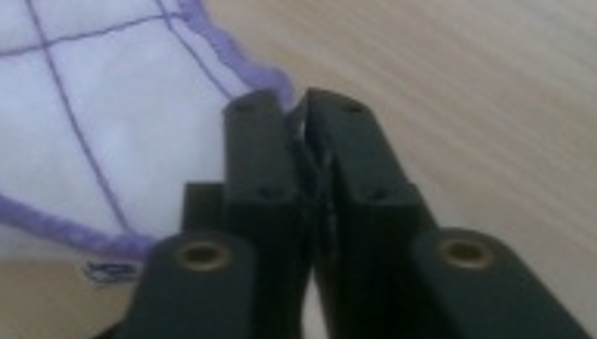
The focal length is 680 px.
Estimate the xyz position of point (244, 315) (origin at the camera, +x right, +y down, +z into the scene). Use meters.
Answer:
(-0.005, 0.013, 0.063)

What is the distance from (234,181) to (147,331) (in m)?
0.027

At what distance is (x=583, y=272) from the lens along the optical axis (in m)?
0.159

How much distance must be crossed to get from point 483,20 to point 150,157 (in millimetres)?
99

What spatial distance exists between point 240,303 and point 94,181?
90mm

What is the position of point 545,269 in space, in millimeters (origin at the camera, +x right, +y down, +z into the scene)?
(54, 21, 158)

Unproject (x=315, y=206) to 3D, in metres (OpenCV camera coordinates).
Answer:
(0.002, 0.005, 0.089)

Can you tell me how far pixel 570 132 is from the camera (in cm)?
17.5

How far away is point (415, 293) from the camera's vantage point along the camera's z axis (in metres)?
0.072

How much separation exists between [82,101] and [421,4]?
3.77 inches

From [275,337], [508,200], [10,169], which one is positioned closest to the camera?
[275,337]

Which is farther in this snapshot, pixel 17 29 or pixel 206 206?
pixel 17 29

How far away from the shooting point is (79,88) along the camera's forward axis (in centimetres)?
16.1

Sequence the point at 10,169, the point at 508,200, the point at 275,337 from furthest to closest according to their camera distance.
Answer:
the point at 508,200 → the point at 10,169 → the point at 275,337

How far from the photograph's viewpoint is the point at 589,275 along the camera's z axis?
15.9 cm

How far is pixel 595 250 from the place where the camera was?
161 mm

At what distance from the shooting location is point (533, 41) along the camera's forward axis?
0.186 metres

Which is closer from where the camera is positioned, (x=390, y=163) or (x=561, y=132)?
(x=390, y=163)

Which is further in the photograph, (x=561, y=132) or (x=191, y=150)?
(x=561, y=132)

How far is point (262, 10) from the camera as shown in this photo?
0.183 meters

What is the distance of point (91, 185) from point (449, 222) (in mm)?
81

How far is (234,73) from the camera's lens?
6.58 inches
